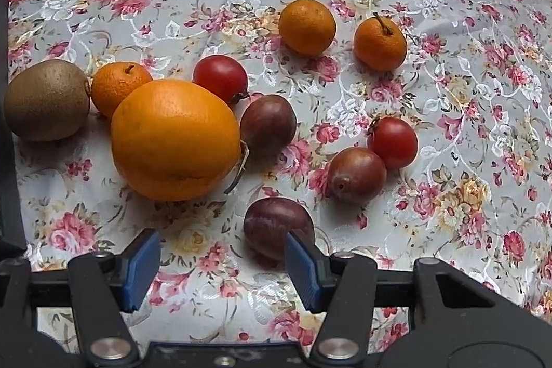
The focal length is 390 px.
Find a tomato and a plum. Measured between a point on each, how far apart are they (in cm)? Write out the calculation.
Tomato: at (220, 78), depth ~ 23.9 cm
Plum: at (269, 125), depth ~ 22.2 cm
Gap across the image ~ 4.1 cm
Depth gap = 23.9 - 22.2 = 1.7 cm
Distance = sqrt(gap across the image**2 + depth gap**2) = sqrt(4.1**2 + 1.7**2) = 4.4 cm
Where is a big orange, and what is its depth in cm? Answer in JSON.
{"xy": [175, 140], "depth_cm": 18.3}
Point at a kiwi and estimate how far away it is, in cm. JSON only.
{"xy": [46, 101], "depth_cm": 20.6}
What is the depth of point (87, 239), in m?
0.212
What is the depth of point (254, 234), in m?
0.203
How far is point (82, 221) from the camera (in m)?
0.217
